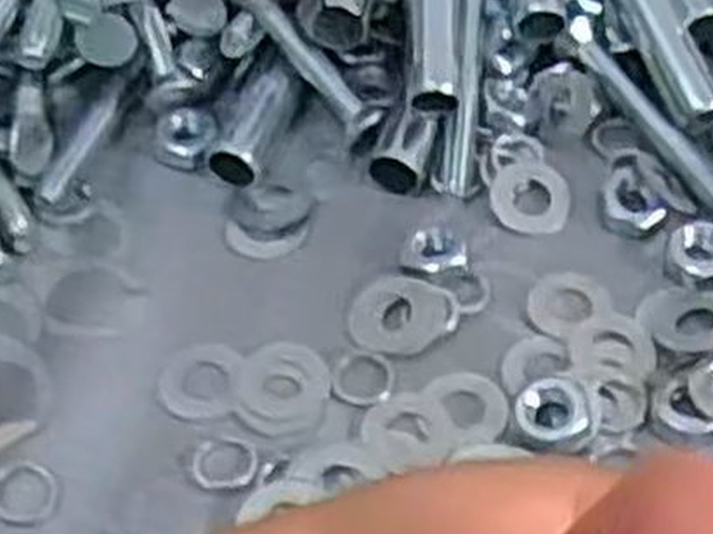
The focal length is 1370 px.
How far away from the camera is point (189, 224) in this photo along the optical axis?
27.6 cm

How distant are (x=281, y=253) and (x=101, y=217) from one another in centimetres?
3.7

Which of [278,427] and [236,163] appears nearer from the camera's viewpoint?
[278,427]

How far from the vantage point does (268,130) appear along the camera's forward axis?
0.940 ft

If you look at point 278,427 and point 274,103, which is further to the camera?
point 274,103

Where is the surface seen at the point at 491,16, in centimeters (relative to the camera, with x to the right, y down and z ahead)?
(2.9, -5.3, 29.0)

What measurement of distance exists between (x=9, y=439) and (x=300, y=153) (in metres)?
0.085

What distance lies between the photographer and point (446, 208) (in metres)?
0.274

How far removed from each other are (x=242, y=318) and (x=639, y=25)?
0.102 m

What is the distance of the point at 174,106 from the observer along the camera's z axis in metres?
0.288

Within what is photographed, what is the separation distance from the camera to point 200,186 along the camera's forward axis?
0.925ft

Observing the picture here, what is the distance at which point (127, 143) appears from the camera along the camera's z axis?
29.0cm

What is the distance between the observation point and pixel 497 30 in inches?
11.43

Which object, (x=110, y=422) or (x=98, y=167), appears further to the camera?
(x=98, y=167)

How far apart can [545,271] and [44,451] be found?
9.8 cm

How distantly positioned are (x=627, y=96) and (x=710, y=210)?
0.032 meters

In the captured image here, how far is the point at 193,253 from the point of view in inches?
10.67

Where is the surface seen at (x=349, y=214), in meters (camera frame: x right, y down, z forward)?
(-0.001, -0.011, 0.274)

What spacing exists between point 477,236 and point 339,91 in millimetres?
43

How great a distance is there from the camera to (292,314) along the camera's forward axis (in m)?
0.261

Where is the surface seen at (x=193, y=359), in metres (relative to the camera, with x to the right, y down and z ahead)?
(-0.030, 0.017, 0.256)
